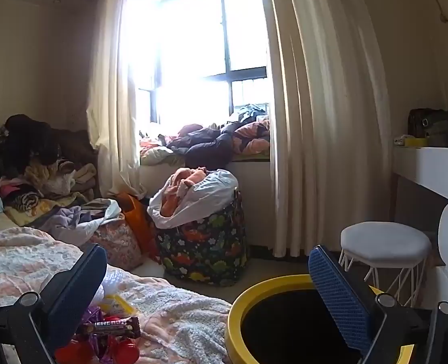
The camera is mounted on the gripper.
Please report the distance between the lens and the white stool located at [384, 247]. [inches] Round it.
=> 25 inches.
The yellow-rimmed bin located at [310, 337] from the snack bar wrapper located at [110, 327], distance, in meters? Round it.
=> 0.34 meters.
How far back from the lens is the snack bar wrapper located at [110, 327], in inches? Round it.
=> 9 inches.
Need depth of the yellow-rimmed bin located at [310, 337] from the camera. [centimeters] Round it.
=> 36 centimeters.
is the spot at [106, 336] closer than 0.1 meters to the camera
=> No.
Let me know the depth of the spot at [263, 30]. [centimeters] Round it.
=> 122 centimeters.
